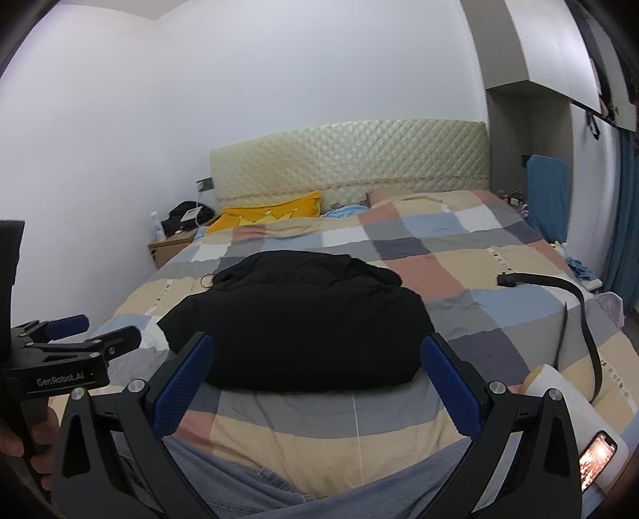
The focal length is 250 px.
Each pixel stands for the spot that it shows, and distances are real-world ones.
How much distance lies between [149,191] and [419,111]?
6.111 ft

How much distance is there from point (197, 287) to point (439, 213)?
1.06 m

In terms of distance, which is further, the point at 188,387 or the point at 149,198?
the point at 149,198

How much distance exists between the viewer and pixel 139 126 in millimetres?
1198

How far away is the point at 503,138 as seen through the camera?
41.82 inches

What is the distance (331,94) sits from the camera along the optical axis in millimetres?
1204

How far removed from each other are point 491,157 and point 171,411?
171.5cm

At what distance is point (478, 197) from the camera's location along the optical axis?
1006 millimetres

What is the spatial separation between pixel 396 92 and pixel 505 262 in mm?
1126

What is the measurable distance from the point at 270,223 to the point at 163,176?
1123 mm

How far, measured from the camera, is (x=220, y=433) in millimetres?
332

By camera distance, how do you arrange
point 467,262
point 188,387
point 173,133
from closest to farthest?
point 188,387 < point 467,262 < point 173,133

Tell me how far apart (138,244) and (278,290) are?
1.43 m

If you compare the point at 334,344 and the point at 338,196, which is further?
the point at 338,196

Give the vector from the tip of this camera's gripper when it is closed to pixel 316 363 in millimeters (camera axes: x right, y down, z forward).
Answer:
(-3, 127, 244)

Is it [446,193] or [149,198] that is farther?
[149,198]

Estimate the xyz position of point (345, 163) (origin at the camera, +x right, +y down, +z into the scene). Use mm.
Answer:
(159, -564, 1323)

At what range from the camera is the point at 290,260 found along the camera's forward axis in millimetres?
529

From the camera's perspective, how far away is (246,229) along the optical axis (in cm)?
117.8

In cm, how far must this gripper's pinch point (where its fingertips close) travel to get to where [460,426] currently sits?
8.7

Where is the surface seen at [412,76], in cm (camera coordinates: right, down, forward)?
(56.8, -111.6, 107.4)

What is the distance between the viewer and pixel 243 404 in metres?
0.39

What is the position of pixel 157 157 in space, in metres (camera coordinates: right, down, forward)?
(-1.206, -0.795, 1.440)

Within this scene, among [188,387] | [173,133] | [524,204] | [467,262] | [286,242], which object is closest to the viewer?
[188,387]

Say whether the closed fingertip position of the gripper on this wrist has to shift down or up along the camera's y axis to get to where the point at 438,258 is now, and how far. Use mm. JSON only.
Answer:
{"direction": "up", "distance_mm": 49}

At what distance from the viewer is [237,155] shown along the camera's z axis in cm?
138.7

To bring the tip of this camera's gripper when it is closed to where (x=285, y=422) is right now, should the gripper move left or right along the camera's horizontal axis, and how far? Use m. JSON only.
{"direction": "left", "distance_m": 0.056}
